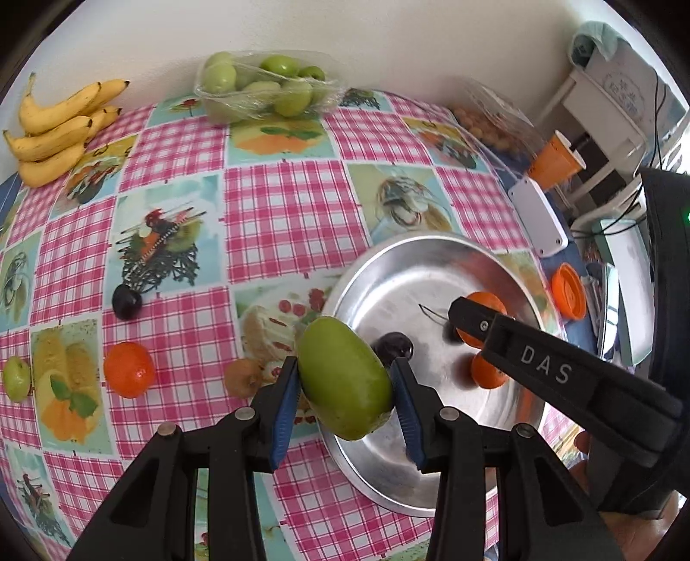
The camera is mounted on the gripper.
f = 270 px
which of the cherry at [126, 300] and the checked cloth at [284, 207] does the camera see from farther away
the checked cloth
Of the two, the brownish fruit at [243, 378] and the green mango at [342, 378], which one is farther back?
the brownish fruit
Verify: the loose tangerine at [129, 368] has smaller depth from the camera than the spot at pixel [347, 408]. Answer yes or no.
no
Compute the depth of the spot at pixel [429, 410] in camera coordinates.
7.8 centimeters
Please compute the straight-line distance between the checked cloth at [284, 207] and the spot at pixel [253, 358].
13.3 centimeters
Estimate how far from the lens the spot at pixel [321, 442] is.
16.9 centimeters
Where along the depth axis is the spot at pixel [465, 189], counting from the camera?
30.0 centimeters
